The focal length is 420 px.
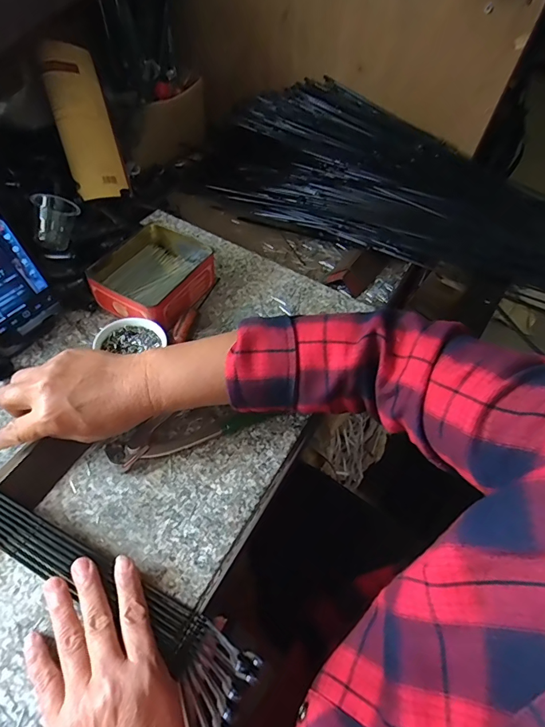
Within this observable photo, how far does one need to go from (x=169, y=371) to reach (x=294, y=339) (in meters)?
0.104

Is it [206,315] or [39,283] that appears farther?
[206,315]

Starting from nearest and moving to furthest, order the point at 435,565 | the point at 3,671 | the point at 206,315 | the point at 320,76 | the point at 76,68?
the point at 435,565 < the point at 3,671 < the point at 206,315 < the point at 76,68 < the point at 320,76

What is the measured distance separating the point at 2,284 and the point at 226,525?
0.318 m

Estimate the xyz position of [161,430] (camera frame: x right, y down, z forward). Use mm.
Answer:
(-107, 65, 403)

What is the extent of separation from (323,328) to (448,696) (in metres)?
0.244

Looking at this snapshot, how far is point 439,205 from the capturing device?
1.914 feet

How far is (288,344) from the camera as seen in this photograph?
33.2cm

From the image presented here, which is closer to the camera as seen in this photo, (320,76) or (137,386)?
(137,386)

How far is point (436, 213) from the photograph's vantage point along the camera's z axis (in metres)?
0.576

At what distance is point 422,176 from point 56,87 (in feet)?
1.733

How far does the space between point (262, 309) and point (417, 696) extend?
391mm

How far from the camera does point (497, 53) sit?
531 millimetres

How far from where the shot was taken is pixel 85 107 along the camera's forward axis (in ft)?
1.934

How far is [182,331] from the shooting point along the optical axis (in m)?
0.454

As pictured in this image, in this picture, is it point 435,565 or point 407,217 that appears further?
point 407,217

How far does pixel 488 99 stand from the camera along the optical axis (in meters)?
0.576

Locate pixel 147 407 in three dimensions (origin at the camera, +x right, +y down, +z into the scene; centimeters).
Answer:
(-10.1, 3.6, 33.7)

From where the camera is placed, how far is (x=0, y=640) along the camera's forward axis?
29.9 cm

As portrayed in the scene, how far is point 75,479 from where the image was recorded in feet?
1.214

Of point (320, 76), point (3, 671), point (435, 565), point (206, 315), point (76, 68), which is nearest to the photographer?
point (435, 565)

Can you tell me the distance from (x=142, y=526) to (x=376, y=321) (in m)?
0.259

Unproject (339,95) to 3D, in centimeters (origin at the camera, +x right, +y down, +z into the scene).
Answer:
(11.1, -44.3, 68.6)
